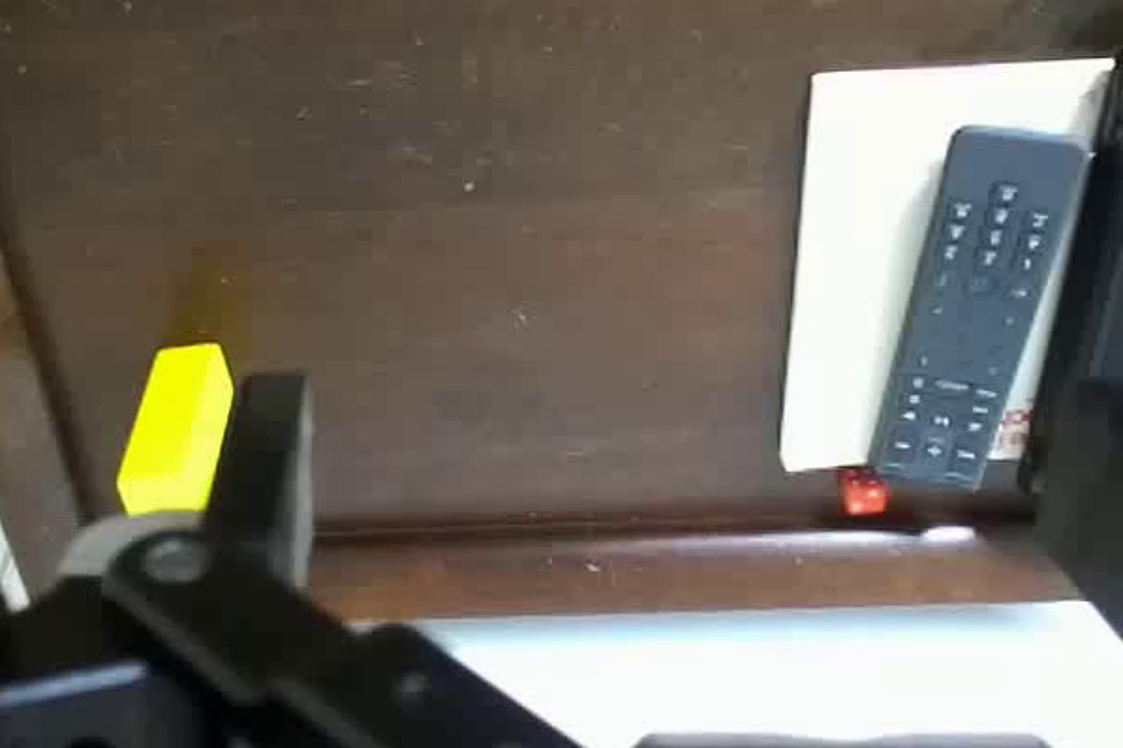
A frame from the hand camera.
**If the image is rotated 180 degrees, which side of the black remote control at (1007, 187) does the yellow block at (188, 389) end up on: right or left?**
Right.

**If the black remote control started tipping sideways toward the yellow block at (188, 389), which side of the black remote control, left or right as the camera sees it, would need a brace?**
Left.

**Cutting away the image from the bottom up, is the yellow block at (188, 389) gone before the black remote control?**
Yes.

